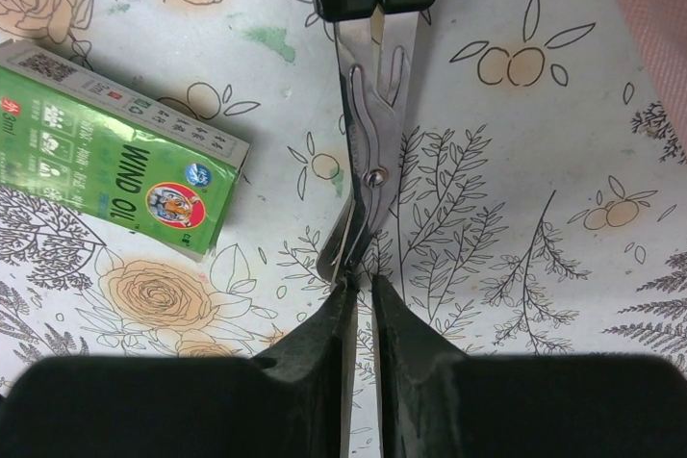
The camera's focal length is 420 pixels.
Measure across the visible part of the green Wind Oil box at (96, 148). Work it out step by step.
Actual size ≈ 3.4 cm
Edges: (75, 207), (119, 85)
Size in the image = √((119 − 75)² + (207 − 85)²) = 130 px
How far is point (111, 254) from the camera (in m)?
0.144
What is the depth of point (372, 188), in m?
0.121
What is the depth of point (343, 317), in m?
0.113
